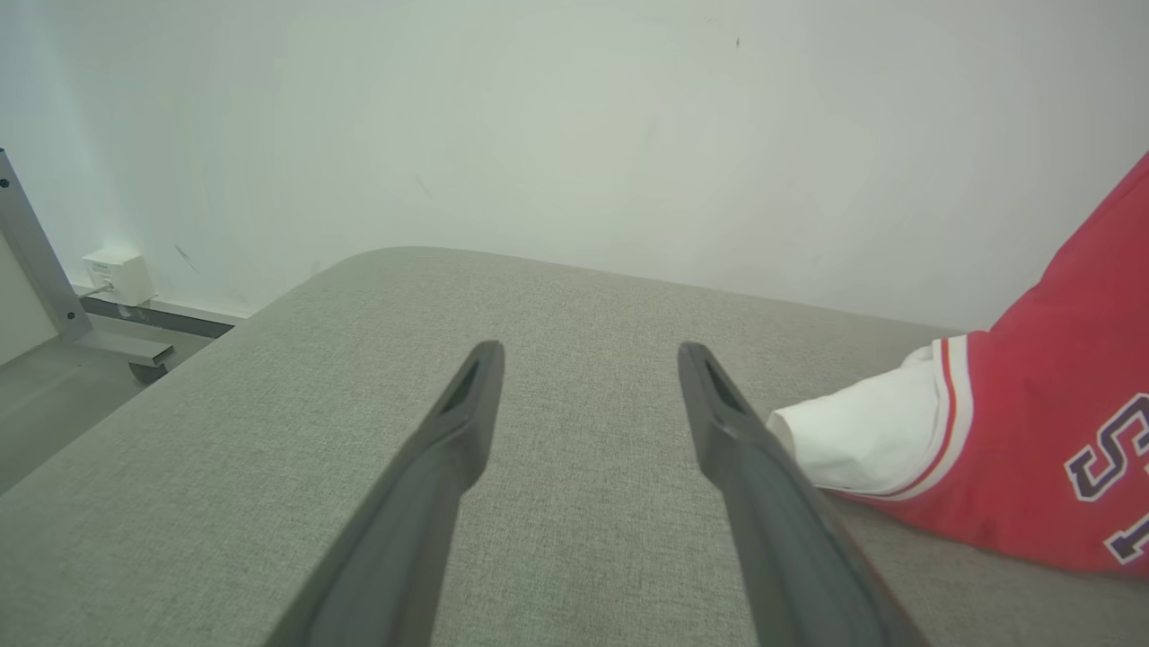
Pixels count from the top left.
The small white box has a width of 10 centimetres.
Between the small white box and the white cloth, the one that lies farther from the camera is the small white box.
